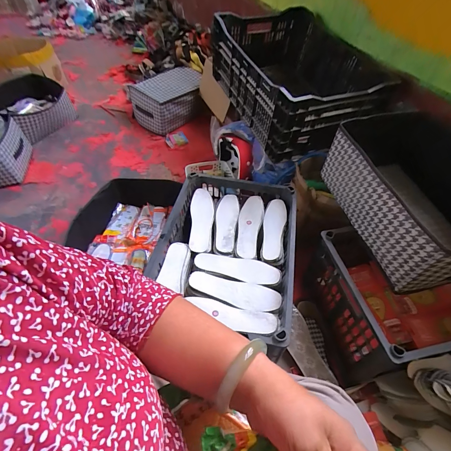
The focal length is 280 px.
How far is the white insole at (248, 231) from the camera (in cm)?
83.0
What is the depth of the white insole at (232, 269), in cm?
73.1
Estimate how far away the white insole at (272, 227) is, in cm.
81.5
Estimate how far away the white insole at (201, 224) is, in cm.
83.1
